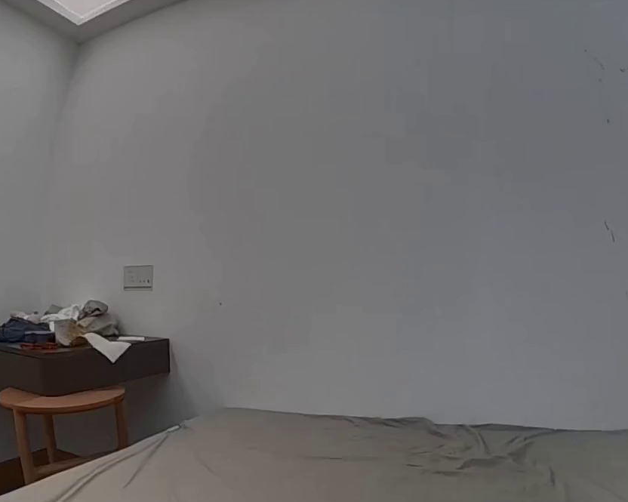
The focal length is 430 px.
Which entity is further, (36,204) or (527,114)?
(36,204)

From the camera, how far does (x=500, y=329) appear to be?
48.80 inches

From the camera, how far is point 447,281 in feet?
4.334

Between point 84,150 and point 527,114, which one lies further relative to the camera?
point 84,150

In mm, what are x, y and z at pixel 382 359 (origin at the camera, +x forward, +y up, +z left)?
(1371, -358, -220)

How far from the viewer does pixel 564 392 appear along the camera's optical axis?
1134 mm

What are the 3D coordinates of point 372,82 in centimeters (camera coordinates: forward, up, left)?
(150.4, 62.0, -19.1)

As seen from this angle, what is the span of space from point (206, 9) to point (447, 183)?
1.450 m

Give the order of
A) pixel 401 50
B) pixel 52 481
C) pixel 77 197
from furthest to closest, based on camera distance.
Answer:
1. pixel 77 197
2. pixel 401 50
3. pixel 52 481

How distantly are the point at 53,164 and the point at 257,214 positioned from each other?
142.9cm

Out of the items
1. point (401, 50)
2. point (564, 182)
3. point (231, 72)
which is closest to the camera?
point (564, 182)

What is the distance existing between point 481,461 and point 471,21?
148.8 cm

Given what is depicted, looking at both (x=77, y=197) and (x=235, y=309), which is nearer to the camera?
(x=235, y=309)

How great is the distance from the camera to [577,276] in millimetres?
1166

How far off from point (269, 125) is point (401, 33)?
606 millimetres

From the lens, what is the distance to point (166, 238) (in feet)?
5.754

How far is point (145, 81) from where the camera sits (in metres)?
1.939

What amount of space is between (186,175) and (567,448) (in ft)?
5.550

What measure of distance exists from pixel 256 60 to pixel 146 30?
2.620 ft

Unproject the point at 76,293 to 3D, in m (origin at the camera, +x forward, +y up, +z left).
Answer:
(1.946, -0.169, 1.178)

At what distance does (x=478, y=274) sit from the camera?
1.286 meters

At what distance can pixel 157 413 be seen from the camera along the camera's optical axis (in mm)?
1695

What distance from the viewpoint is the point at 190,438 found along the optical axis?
116.9 centimetres
